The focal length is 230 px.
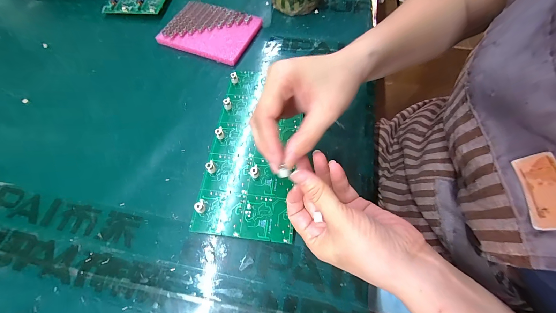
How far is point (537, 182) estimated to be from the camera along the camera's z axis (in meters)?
0.153

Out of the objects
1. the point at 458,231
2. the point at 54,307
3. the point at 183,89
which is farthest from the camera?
the point at 183,89

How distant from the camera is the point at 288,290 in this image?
22.5 centimetres

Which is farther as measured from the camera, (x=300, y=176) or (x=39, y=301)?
(x=39, y=301)

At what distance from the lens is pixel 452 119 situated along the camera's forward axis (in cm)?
22.7

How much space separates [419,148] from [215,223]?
11.90 inches

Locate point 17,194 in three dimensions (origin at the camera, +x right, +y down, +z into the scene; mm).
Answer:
(-308, 45, 276)

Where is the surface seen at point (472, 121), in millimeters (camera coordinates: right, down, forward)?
(167, -30, 201)

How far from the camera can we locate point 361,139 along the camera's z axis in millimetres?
298

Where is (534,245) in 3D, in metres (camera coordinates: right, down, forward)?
(0.163, 0.057, 0.149)

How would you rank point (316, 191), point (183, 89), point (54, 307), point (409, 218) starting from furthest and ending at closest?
1. point (183, 89)
2. point (409, 218)
3. point (54, 307)
4. point (316, 191)

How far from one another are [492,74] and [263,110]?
0.577 ft

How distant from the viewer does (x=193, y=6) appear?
15.51 inches

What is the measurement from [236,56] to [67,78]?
257 millimetres

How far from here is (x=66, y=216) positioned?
0.263 metres

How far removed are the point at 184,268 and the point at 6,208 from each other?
0.226 m

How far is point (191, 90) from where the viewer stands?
344mm

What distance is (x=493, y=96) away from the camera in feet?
0.576

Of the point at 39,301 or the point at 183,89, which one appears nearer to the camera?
the point at 39,301

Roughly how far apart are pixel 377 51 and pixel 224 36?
25.4 centimetres

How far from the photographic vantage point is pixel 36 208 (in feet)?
0.883

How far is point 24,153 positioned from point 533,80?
1.699 ft
